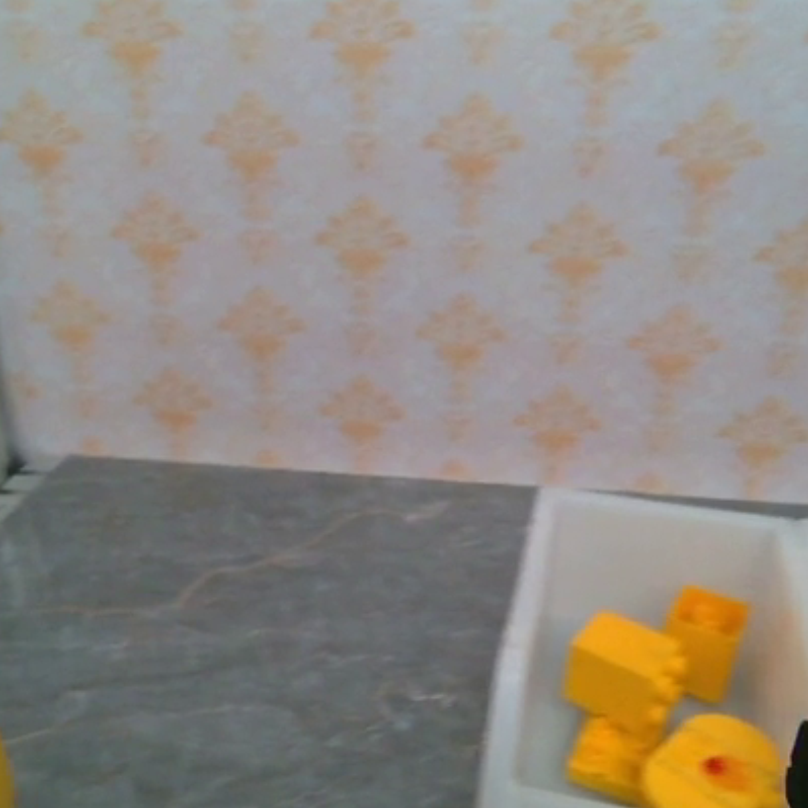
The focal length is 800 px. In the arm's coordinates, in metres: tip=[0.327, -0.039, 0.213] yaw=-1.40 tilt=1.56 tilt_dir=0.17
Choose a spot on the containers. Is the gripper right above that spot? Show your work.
Containers: pixel (525, 671)
Spot straight below the gripper: below the image
Error right in the image ~ 0.052 m
Error up in the image ~ 0.161 m
Image right, in the arm's axes = (cos(yaw), sin(yaw)) = (cos(-1.40), sin(-1.40)) = (0.170, -0.985)
Image up, in the arm's axes = (-sin(yaw), cos(yaw)) = (0.985, 0.170)
Move = error right * image right + error up * image up = 0.052 * (0.170, -0.985) + 0.161 * (0.985, 0.170) = (0.167, -0.024) m
Target = tip + move = (0.327, -0.039) + (0.167, -0.024) = (0.494, -0.063) m
Distance to move = sqrt(0.167**2 + (-0.024)**2) = 0.169 m
Lined up (within 0.02 m)? 0.169 >= 0.02, so no
